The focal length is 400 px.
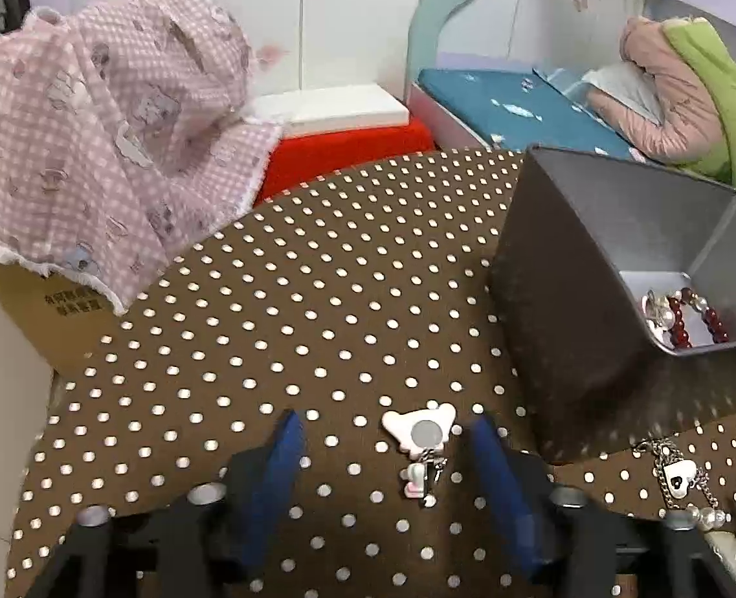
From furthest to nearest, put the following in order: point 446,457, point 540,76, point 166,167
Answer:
point 540,76, point 166,167, point 446,457

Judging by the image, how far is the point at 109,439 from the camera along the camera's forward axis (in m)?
0.118

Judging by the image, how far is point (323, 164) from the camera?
3.512 feet

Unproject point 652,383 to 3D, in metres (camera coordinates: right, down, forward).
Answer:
(0.068, 0.019, 0.076)

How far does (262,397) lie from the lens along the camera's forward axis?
0.437 ft

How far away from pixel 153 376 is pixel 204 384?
24 millimetres

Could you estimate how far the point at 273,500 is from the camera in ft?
0.265

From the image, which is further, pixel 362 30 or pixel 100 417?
pixel 362 30

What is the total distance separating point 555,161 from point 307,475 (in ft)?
0.457

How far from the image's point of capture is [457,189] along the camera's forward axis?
0.225m

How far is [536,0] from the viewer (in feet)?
3.614

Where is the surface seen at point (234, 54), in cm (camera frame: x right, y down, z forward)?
(-33.8, -61.1, 81.3)

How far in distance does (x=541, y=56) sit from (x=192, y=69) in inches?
52.37

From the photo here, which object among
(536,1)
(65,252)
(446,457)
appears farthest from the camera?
(536,1)

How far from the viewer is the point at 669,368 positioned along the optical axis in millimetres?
71

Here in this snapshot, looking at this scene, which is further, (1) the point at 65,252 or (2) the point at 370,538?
(1) the point at 65,252

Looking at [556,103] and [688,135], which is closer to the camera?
[688,135]

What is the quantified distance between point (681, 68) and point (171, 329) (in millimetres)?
1408

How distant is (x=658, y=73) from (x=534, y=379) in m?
1.354

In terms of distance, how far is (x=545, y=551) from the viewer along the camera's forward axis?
57 mm

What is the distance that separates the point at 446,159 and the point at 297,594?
9.78 inches

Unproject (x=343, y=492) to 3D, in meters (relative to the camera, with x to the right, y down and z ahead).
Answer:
(-0.008, 0.059, 0.112)

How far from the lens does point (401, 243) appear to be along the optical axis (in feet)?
0.628
